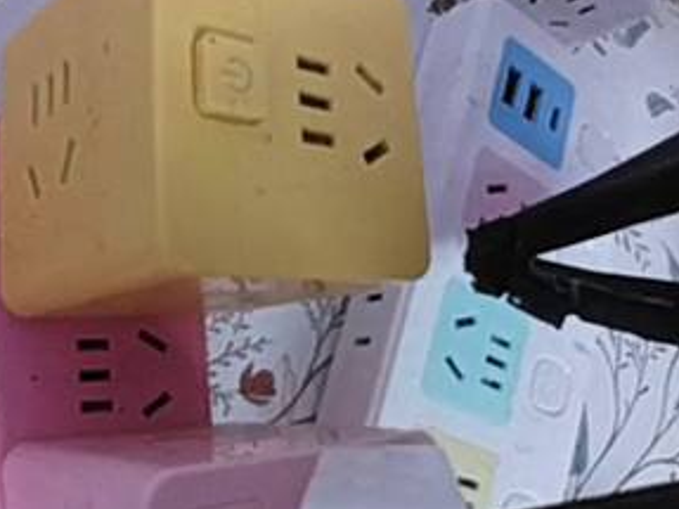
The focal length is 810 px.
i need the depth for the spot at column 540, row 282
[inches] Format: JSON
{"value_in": 7.7}

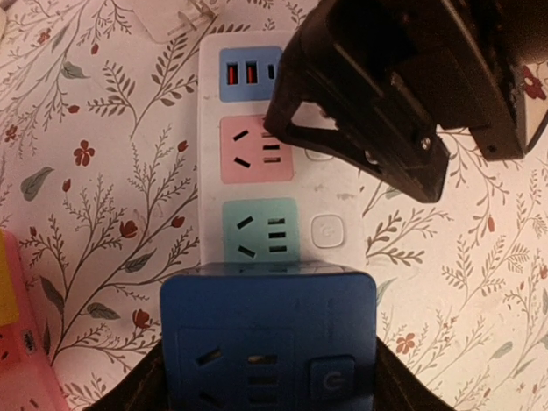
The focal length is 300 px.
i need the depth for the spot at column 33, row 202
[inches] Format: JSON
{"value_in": 6.2}

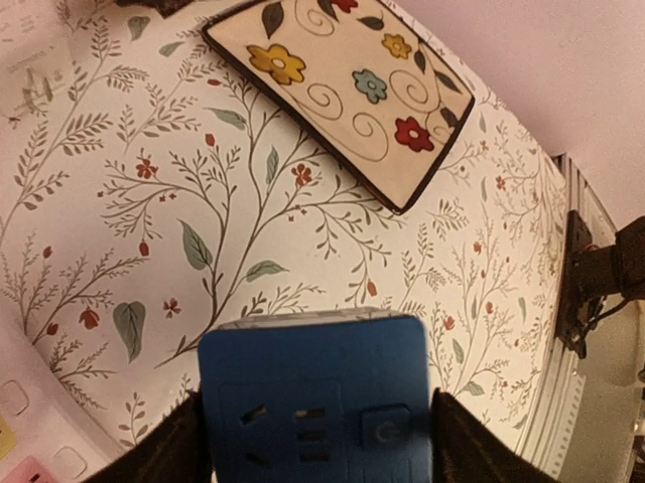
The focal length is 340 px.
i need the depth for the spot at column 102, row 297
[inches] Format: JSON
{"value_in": 6.5}

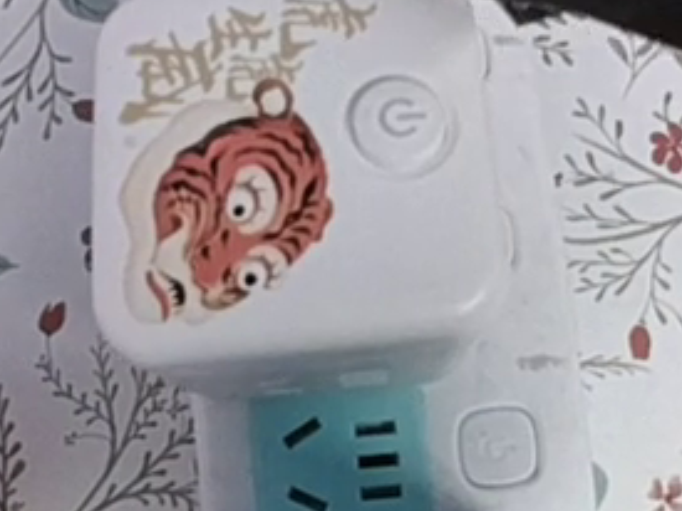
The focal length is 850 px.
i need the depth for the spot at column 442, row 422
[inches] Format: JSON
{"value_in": 6.3}

